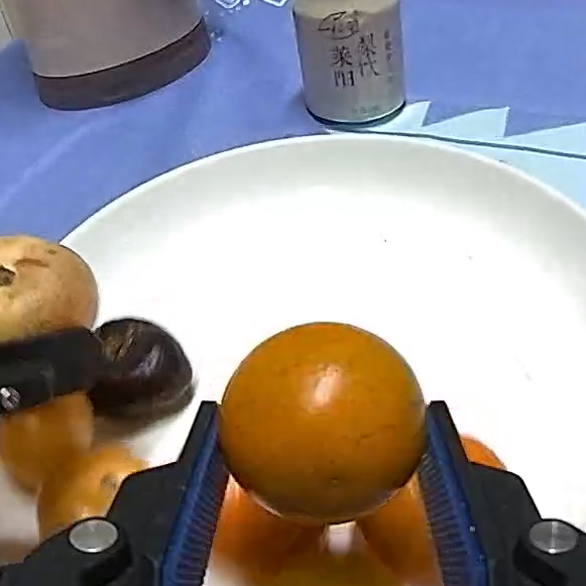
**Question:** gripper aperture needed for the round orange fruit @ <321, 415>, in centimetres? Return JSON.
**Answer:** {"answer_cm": 3.7}

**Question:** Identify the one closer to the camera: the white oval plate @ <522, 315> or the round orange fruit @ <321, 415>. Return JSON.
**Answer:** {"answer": "round orange fruit"}

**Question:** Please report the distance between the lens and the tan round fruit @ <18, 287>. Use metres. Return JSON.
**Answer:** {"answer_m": 0.159}

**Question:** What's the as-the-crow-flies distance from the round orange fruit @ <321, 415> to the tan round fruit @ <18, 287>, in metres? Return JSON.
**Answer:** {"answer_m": 0.104}

